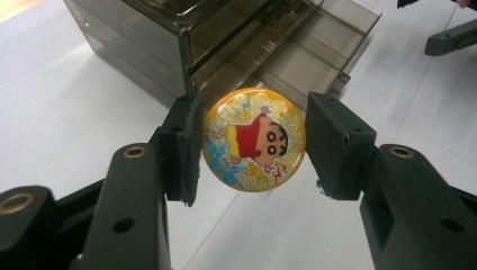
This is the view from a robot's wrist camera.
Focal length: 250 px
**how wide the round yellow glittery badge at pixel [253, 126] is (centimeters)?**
roughly 3.8 centimeters

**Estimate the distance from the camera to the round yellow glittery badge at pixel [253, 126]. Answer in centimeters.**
roughly 9.1 centimeters

